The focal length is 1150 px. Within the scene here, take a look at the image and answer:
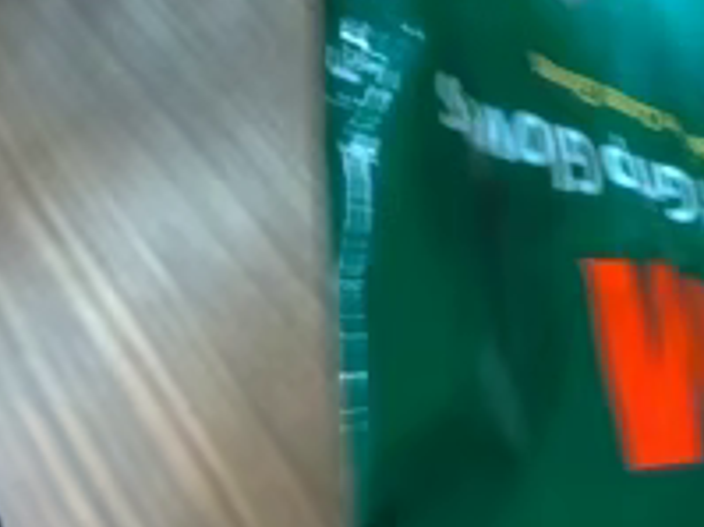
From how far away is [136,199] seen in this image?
1.348 feet

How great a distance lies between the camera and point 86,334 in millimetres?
398

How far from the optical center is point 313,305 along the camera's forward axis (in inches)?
15.71

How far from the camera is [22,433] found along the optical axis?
389mm

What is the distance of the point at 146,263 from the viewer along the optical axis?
1.327ft

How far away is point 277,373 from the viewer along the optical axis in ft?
1.286

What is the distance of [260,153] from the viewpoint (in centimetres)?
41.6

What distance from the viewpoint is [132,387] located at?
1.287ft

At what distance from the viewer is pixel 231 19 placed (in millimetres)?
432
